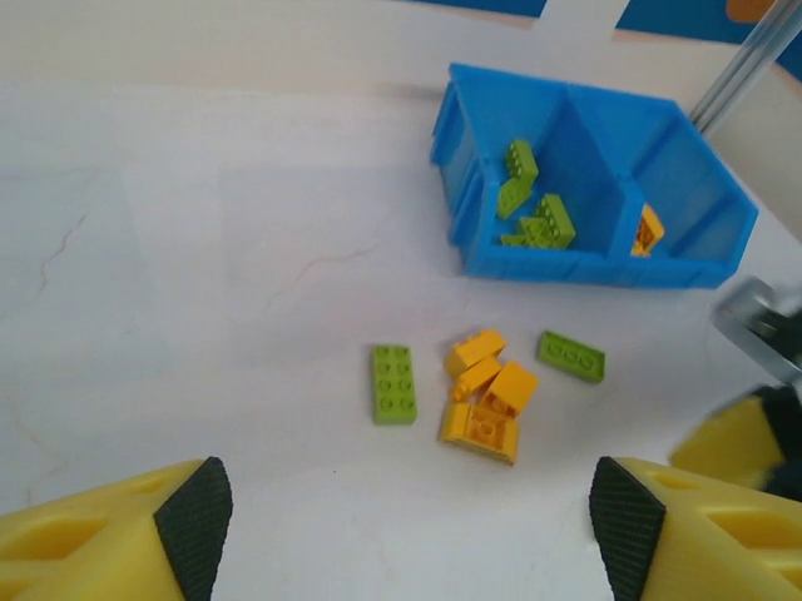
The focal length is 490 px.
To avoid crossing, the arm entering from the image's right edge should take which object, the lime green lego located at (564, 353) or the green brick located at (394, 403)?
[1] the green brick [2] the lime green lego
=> 2
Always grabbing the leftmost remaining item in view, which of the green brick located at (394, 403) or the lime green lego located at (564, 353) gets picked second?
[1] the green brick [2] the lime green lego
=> 2
